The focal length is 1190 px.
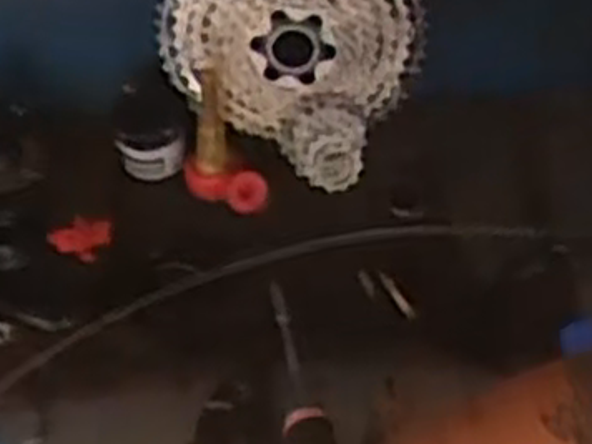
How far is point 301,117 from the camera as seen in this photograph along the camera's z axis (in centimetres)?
92.0

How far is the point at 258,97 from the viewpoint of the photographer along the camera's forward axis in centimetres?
91.7

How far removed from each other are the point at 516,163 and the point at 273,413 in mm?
281

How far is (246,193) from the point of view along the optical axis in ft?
3.01

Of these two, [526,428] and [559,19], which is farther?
[559,19]

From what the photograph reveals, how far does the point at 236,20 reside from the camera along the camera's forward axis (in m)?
0.88

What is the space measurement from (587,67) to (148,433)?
0.44 metres

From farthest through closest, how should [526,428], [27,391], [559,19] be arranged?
[559,19] → [27,391] → [526,428]

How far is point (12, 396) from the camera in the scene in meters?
0.81

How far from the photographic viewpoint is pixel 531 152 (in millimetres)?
913

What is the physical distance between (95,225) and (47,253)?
4.2cm

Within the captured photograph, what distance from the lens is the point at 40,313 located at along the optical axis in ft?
2.86

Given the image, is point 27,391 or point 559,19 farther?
point 559,19

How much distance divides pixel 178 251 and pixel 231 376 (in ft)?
0.43

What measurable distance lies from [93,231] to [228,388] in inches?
7.58

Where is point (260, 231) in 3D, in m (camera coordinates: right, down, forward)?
(-0.026, 0.007, 0.901)

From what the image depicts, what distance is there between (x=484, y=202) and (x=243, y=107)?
200mm

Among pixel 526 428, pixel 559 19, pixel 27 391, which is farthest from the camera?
pixel 559 19

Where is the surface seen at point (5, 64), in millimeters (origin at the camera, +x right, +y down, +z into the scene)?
(-230, -126, 975)

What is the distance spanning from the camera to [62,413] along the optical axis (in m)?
0.81

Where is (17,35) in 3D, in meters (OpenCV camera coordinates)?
(-0.215, -0.144, 0.946)

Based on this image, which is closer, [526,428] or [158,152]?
[526,428]

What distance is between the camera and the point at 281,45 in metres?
0.89
